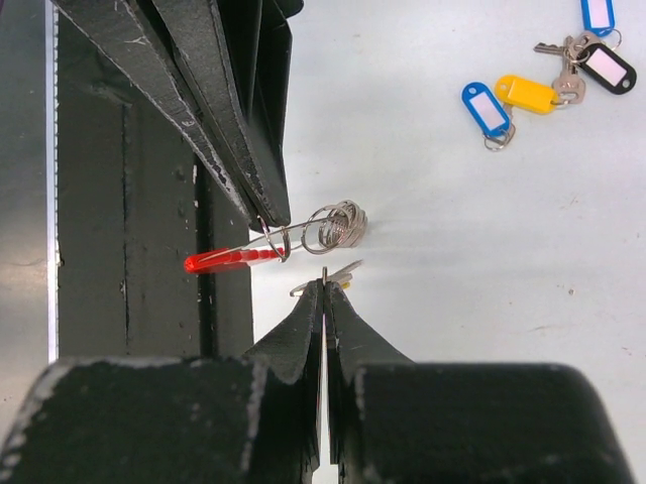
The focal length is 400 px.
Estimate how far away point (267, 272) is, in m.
0.315
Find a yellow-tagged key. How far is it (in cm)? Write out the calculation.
Position in the image: (532, 96)
Edge pixels: (496, 85), (557, 104)
Size in pixels = sqrt((557 - 496)**2 + (104 - 85)**2) = 64 px
Actual size ~ 4.8 cm
Depth = focal length * actual size / size in pixels = 400 * 4.8 / 64 = 30.0 cm
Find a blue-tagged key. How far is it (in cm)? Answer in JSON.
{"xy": [593, 20], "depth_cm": 30.7}
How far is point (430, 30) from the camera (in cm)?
31.9
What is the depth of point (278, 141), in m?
0.148
